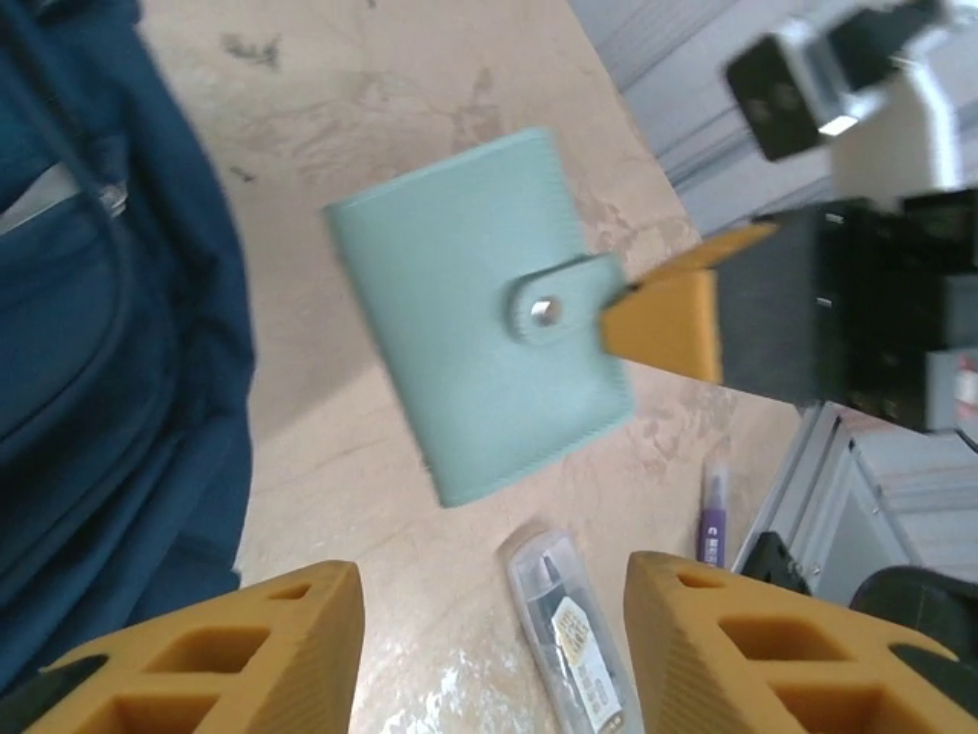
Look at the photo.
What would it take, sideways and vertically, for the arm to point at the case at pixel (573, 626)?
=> The offset is 0.045 m to the right and 0.184 m down.
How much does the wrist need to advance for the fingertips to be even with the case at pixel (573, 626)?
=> 0.146 m forward.
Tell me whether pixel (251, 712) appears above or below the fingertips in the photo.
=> In the photo, pixel (251, 712) is below the fingertips.
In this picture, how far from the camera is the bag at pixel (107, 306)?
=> 0.163 m, roughly.
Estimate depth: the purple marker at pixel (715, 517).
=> Depth: 0.418 m.
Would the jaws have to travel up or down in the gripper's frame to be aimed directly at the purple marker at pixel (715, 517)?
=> For pointing at the purple marker at pixel (715, 517), the required vertical shift in the tool frame is down.
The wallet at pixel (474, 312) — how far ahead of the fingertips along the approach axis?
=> About 0.103 m.
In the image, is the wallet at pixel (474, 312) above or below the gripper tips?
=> In the image, the wallet at pixel (474, 312) is above the gripper tips.
